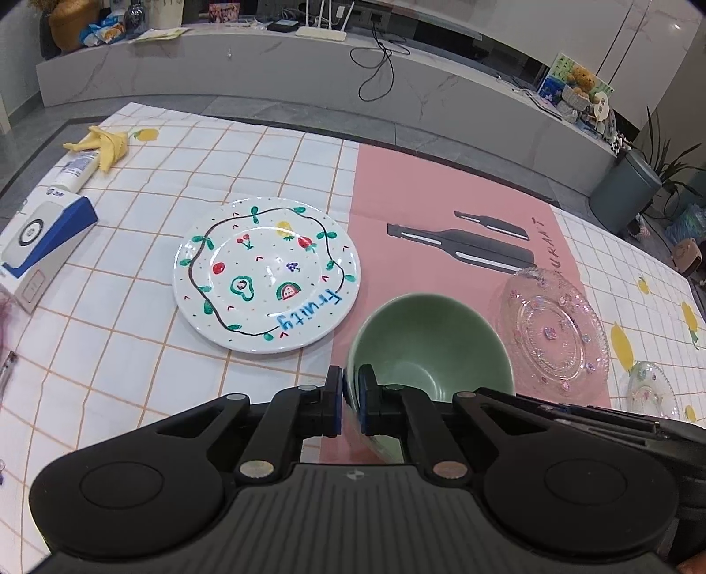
How much further from the lens than the green bowl @ (430,345) is the white fruit-painted plate @ (267,274)?
Answer:
50mm
Tell me the distance between the green bowl @ (430,345) and the spot at (228,267).
Answer:
156mm
What's the range from the camera to the yellow cloth @ (104,141)?
Answer:
261mm
Estimate depth: the spot at (493,303).
Answer:
277mm
